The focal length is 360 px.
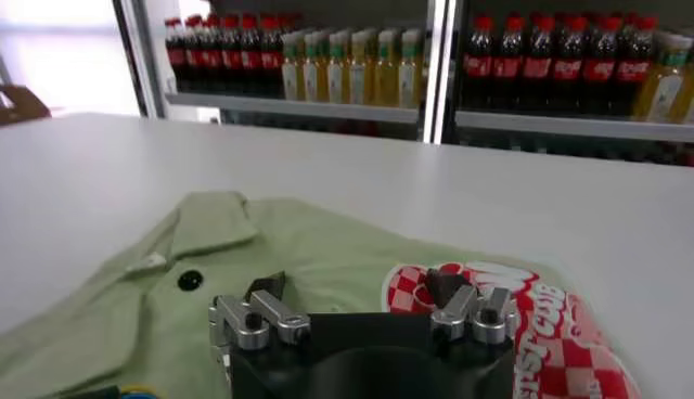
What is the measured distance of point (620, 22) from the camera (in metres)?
0.858

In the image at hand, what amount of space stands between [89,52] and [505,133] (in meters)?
2.334

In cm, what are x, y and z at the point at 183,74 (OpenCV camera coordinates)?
(-57.2, -44.3, 122.4)

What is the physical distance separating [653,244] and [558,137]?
910 millimetres

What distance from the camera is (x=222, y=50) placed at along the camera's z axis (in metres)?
1.136

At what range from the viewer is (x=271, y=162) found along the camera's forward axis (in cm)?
47.4

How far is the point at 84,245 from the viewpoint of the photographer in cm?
31.0

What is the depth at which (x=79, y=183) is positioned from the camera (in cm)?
42.1

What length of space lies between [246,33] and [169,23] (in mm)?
294

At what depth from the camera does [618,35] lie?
84.8 centimetres

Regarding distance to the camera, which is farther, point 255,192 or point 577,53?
point 577,53

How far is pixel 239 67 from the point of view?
1.146 meters

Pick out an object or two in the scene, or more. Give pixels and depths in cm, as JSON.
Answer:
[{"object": "shirt", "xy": [326, 254], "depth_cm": 29.5}]

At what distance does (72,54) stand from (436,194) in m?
2.627

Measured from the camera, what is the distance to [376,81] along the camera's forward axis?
1.042 m

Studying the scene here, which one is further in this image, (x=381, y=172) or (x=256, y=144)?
(x=256, y=144)

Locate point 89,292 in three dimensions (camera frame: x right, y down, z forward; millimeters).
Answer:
(-186, 63, 253)

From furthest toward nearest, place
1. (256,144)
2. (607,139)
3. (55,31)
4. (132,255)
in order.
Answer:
(55,31) → (607,139) → (256,144) → (132,255)
